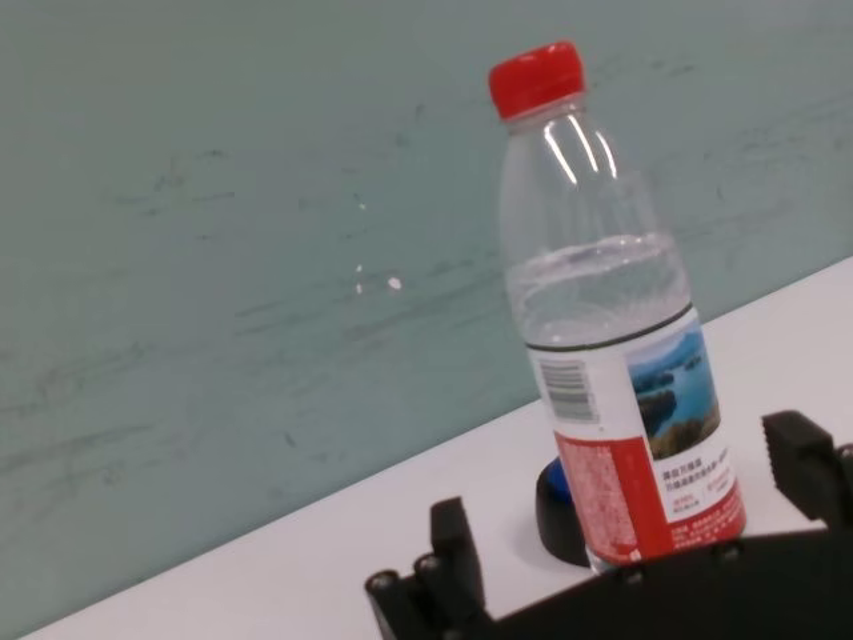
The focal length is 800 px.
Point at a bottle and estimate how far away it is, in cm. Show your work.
Pixel: (596, 280)
Edge pixels: (518, 328), (685, 277)
Span in the image = √((685 - 518)² + (328 - 277)²) = 175 px
Actual span ≈ 6.3 cm
Depth = focal length × actual span / span in the image = 800 × 6.3 / 175 = 28.8 cm
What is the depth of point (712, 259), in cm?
68.2
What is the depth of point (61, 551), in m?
0.501
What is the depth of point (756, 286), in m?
0.705
